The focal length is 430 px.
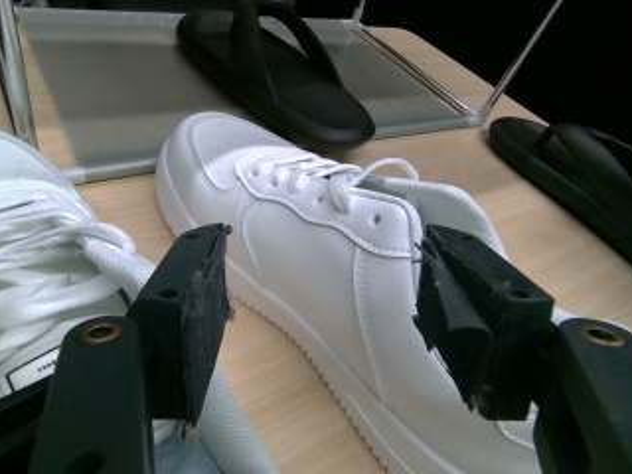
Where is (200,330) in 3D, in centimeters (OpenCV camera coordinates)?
(-2.2, 1.8, 7.9)

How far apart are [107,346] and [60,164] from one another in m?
0.268

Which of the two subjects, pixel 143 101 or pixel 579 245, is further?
pixel 579 245

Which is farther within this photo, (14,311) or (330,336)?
(330,336)

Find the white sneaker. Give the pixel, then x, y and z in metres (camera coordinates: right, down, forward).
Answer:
(334, 287), at (0.008, 0.022, 0.185)

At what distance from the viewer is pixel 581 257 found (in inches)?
15.45

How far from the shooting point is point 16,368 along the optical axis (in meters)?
0.129

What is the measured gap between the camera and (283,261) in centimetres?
20.5

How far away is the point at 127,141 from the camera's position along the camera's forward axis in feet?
1.032

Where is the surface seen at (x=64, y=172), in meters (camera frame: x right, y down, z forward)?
(-0.163, -0.042, 0.267)

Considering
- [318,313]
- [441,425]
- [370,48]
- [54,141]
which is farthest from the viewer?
[370,48]

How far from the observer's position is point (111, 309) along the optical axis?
148mm

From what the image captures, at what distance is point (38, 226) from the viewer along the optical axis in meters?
0.149

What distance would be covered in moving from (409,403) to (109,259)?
127mm

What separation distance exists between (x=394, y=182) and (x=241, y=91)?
0.218 meters

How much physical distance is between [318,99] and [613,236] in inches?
11.71

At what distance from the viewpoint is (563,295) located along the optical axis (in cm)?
34.7

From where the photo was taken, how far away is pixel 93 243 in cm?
13.2
